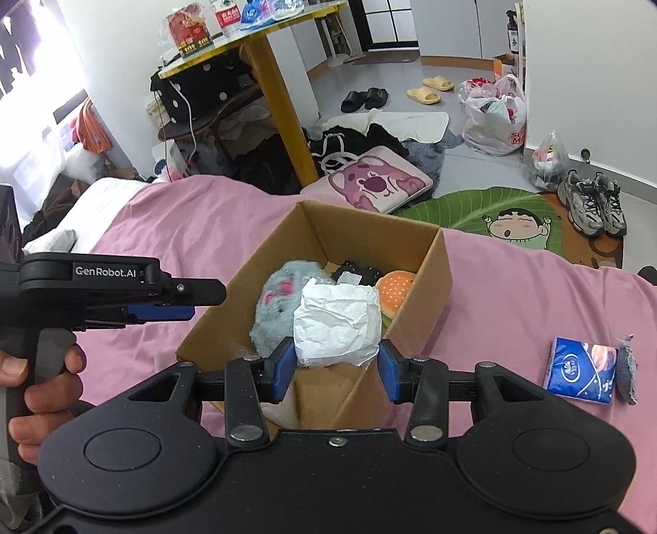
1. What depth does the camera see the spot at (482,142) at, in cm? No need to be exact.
The camera is 109 cm from the spot at (482,142).
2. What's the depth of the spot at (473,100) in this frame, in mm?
999 mm, roughly.
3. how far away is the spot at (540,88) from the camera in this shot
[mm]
The spot at (540,88) sits about 785 mm away.
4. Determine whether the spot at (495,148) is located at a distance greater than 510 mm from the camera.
yep
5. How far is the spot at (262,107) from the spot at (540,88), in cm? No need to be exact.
About 128 cm.
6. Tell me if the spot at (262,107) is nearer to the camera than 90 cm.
nope
